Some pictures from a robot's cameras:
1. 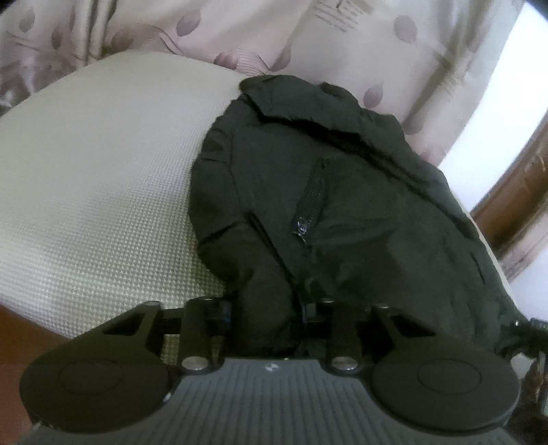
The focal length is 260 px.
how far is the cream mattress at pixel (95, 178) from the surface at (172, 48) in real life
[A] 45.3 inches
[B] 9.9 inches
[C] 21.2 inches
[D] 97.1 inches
[C] 21.2 inches
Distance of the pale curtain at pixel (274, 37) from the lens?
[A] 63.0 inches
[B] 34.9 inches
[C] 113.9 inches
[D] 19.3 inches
[D] 19.3 inches
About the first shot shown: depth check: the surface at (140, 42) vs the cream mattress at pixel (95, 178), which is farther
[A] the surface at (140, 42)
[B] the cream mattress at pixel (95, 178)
[A] the surface at (140, 42)
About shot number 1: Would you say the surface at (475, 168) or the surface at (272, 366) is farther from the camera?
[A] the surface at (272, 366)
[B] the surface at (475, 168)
[B] the surface at (475, 168)
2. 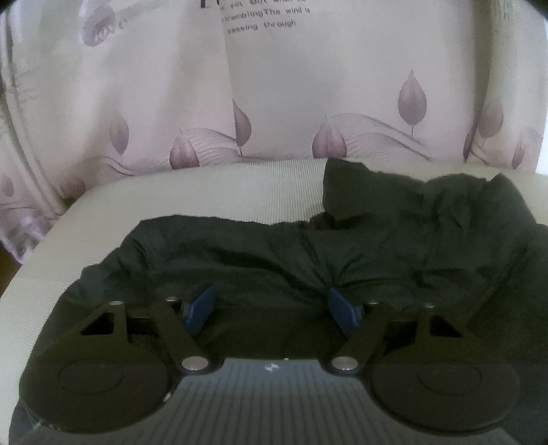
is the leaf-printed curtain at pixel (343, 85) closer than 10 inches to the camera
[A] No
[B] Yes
[A] No
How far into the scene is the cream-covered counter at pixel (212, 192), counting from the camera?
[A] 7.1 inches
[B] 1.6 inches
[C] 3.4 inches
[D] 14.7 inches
[D] 14.7 inches
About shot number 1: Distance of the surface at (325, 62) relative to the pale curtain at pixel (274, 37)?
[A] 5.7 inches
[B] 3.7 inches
[A] 5.7 inches
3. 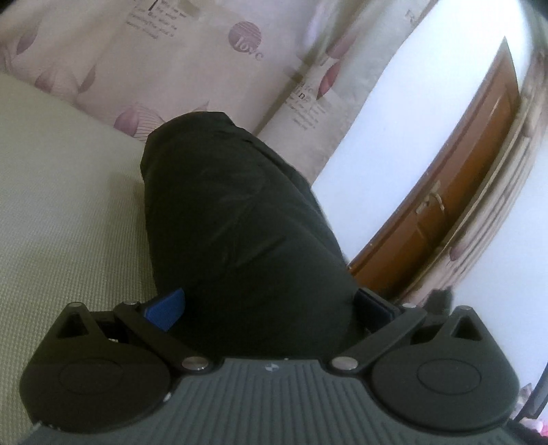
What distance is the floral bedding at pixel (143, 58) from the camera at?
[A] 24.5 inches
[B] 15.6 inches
[B] 15.6 inches
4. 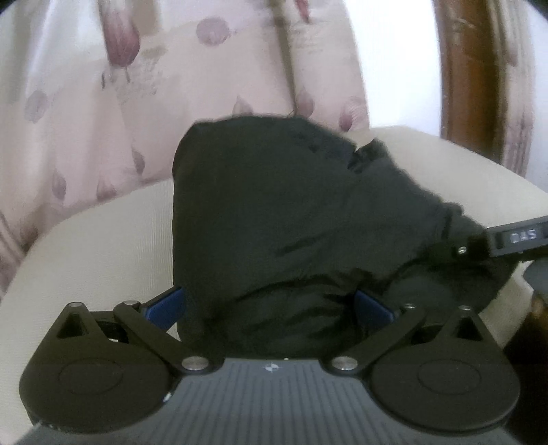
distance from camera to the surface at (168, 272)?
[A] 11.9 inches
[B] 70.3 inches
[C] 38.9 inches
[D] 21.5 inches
[A] 11.9 inches
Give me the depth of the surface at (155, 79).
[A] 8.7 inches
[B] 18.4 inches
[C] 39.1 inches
[B] 18.4 inches
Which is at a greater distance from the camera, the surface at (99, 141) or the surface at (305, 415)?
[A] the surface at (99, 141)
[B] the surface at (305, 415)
[A] the surface at (99, 141)
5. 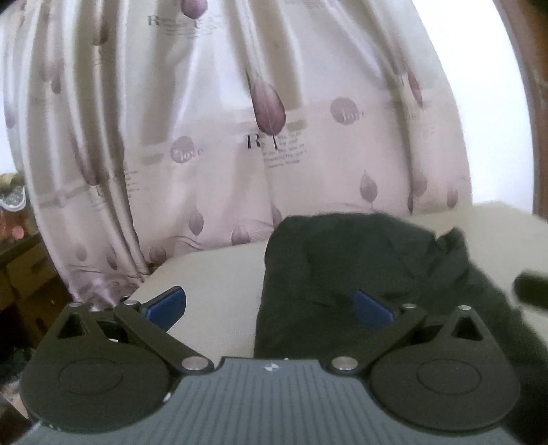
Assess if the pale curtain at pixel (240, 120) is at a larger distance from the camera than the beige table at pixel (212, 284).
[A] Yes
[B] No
[A] Yes
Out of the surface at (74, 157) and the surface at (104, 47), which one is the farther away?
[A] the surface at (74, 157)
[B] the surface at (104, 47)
[A] the surface at (74, 157)
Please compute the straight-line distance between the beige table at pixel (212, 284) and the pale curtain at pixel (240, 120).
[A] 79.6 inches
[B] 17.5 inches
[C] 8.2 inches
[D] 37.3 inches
[B] 17.5 inches
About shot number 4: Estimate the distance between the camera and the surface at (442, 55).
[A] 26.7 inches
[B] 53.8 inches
[A] 26.7 inches
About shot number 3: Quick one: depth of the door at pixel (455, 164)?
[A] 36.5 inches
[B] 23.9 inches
[A] 36.5 inches
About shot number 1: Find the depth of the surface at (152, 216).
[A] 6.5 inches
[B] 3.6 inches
[A] 6.5 inches
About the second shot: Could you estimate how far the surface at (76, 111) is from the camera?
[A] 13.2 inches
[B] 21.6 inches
[A] 13.2 inches
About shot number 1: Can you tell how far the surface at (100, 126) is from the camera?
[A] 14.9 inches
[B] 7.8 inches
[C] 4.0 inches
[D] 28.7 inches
[B] 7.8 inches
